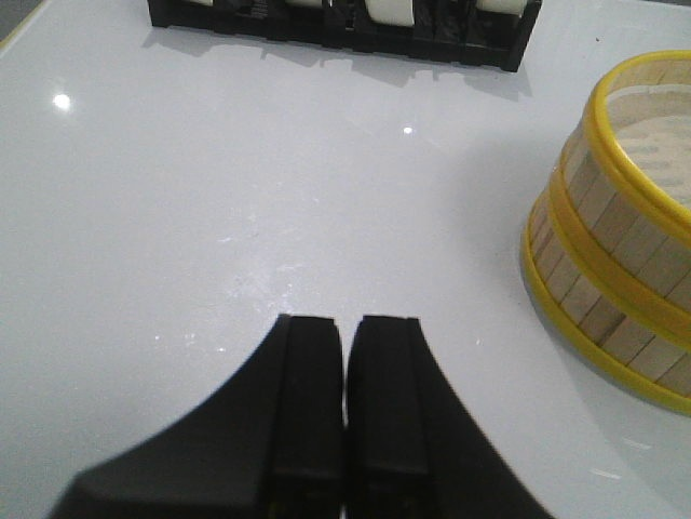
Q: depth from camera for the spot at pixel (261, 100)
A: About 20.1 inches from the camera.
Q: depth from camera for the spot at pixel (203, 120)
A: About 18.9 inches from the camera.
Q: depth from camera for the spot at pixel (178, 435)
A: About 2.9 inches from the camera.
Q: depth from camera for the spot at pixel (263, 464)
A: About 2.7 inches from the camera.
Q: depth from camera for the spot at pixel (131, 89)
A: About 19.7 inches from the camera.
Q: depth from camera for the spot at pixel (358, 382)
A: About 3.7 inches from the camera.
